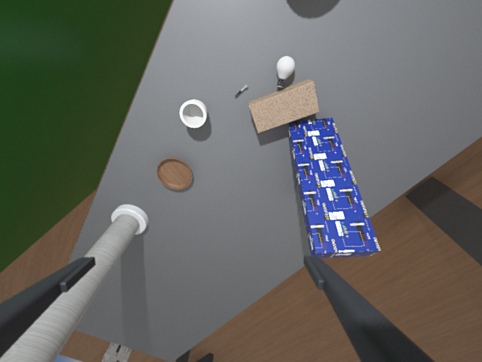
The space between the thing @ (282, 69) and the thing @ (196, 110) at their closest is 13.1 centimetres.
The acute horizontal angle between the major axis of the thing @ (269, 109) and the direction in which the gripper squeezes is 22 degrees.
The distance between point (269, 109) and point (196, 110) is 14.0 centimetres.
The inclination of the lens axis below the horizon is 59 degrees.
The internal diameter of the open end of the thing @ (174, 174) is 7.8 centimetres.
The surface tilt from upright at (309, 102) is 90 degrees.
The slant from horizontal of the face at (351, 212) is 62 degrees.
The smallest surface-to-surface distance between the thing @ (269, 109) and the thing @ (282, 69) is 0.5 centimetres.
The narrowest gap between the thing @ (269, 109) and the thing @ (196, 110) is 7.8 centimetres.
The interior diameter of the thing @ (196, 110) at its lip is 3.8 centimetres.
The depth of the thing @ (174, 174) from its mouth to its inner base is 1.0 centimetres.
